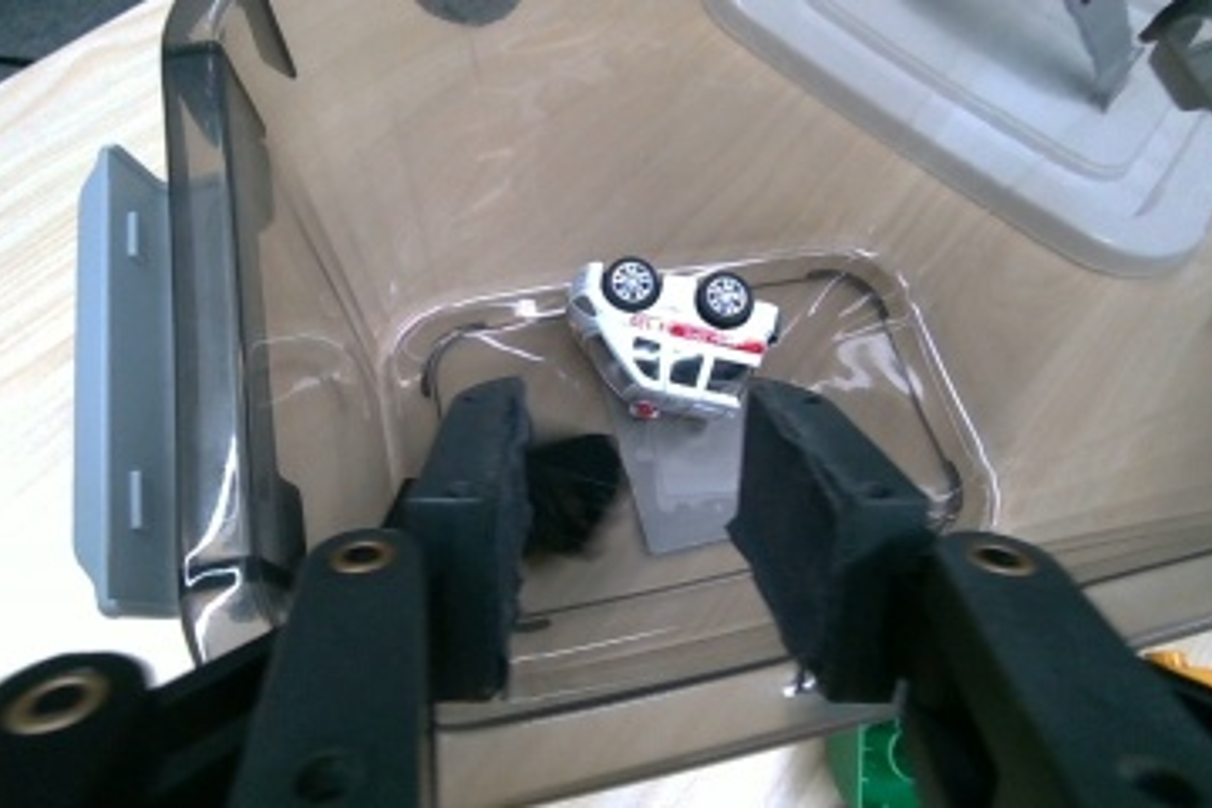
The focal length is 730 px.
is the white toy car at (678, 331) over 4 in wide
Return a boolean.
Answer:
false
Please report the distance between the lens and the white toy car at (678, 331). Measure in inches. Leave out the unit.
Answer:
8.5
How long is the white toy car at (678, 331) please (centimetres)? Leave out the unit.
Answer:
6.0
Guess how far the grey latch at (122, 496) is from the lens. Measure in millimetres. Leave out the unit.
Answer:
117
